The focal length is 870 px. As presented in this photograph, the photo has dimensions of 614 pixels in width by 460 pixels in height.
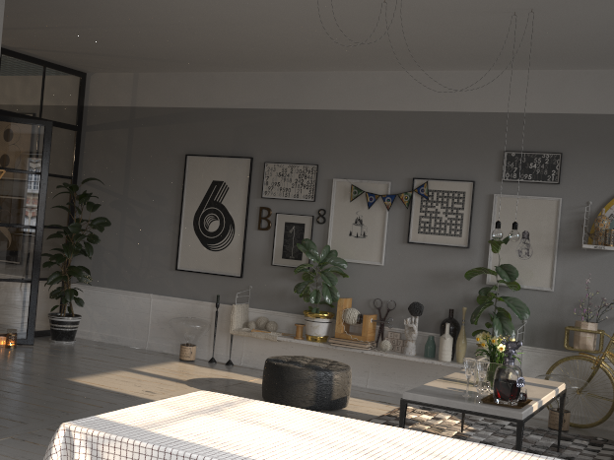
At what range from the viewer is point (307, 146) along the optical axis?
28.3 ft

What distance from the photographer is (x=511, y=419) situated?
4985mm

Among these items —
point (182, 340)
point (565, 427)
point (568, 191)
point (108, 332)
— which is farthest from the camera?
point (108, 332)

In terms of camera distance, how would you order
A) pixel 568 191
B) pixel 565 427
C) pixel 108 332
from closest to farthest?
pixel 565 427, pixel 568 191, pixel 108 332

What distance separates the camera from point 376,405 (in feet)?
24.4

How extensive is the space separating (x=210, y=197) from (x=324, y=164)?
4.34 feet

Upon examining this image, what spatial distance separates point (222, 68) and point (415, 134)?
214 cm

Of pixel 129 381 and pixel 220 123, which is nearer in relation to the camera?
pixel 129 381

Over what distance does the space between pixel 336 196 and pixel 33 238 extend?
3123 mm

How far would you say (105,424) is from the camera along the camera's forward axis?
2.63 metres

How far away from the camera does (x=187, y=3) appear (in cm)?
632

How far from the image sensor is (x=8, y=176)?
8.70 meters

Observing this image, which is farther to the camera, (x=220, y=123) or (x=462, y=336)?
(x=220, y=123)

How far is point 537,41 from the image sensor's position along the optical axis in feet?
21.8

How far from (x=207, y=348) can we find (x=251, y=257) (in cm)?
108

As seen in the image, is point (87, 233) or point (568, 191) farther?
point (87, 233)

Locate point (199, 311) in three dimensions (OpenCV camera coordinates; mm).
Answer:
(-1125, 856, 9086)

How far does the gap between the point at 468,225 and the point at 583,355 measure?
149cm

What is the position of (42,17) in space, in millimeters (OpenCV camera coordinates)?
(-2192, -1767, 7154)

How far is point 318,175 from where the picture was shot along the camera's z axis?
8.56 metres

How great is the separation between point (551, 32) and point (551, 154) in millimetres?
1523

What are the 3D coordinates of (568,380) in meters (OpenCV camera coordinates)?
(2.06, 1.19, 6.97)

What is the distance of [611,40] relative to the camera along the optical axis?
21.2ft
